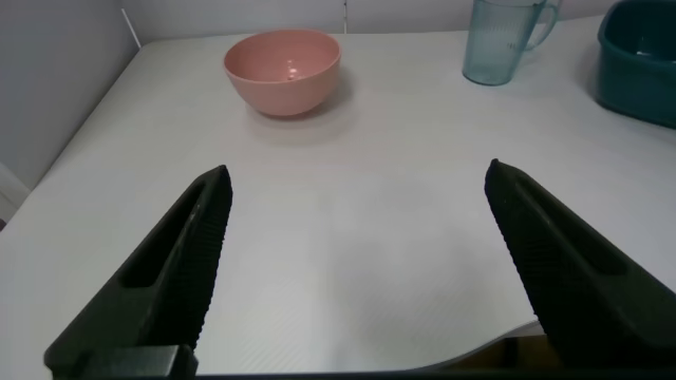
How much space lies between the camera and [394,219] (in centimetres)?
32.8

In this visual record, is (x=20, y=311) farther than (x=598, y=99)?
No

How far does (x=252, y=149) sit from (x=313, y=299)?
0.687 feet

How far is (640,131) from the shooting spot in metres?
0.398

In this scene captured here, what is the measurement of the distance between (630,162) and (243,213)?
16.32 inches

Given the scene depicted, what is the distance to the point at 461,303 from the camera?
0.874 ft

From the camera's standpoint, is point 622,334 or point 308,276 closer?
point 622,334

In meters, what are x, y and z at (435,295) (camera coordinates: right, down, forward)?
(0.083, 0.085, 0.272)

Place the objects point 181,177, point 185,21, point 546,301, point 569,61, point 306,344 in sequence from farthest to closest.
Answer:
point 185,21 > point 569,61 > point 181,177 > point 306,344 > point 546,301

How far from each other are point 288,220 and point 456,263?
15.8cm

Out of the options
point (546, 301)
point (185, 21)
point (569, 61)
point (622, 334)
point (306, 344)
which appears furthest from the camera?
point (185, 21)

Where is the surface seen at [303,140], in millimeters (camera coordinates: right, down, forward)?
(-34, -59, 418)

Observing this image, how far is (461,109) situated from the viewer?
0.446m

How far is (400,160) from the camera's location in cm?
38.3

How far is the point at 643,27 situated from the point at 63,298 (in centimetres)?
76.0

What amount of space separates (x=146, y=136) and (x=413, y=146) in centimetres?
34.2

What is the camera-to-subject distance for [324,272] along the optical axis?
0.292 metres

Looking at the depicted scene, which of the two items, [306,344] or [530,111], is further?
[530,111]

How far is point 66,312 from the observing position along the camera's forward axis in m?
0.280

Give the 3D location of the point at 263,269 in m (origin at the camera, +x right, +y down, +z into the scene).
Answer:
(-0.059, 0.071, 0.297)

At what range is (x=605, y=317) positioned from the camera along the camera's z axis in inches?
2.70

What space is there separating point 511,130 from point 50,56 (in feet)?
1.918

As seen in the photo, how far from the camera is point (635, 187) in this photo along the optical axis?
340mm
